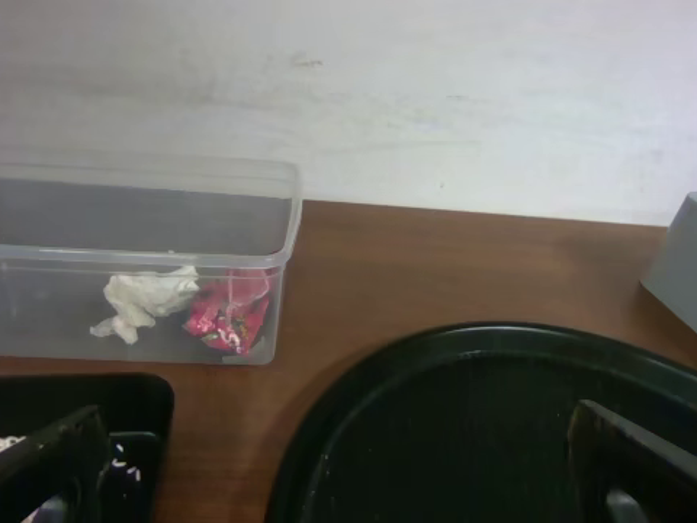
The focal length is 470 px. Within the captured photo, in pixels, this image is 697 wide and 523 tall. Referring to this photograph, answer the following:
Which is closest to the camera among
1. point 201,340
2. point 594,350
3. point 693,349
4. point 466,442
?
point 466,442

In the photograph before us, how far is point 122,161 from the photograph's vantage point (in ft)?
1.926

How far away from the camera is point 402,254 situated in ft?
1.689

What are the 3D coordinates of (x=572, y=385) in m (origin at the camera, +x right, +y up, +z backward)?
(0.168, -0.093, -0.354)

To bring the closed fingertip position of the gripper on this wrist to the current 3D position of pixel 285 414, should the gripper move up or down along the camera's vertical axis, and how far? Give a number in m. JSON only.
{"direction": "down", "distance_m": 0.067}

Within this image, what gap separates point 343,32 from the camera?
52.3 cm

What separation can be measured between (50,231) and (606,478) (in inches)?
20.45

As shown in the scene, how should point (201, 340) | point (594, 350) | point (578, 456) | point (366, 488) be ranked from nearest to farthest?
point (578, 456) < point (366, 488) < point (201, 340) < point (594, 350)

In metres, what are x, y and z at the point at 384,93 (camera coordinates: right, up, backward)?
(0.042, 0.198, -0.557)

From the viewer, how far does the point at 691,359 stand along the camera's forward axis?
15.75 inches

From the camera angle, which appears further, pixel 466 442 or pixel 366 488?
pixel 466 442

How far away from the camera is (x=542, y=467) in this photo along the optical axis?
29.1 centimetres

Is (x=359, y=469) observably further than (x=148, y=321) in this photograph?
No

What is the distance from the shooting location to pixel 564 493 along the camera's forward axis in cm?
27.6

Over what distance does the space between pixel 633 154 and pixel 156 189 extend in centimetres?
57.1

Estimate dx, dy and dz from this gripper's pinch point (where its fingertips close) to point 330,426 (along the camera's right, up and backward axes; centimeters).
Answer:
(-0.9, -7.0, -20.1)

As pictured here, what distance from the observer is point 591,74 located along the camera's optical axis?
0.550 meters

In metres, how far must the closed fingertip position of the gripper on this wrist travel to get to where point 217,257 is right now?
0.209

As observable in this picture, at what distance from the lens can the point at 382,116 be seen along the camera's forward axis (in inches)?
22.45

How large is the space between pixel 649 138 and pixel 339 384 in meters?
0.524

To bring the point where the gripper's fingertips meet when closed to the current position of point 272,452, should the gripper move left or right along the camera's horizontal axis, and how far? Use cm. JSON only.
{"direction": "left", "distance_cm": 4.4}

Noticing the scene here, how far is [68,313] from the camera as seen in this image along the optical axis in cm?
30.4

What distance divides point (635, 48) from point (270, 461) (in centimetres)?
58.0

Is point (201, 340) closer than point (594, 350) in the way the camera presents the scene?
Yes

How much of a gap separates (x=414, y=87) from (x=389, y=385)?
367mm

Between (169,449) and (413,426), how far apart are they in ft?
0.500

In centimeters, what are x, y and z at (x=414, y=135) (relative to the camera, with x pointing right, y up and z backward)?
(8.1, 15.5, -58.2)
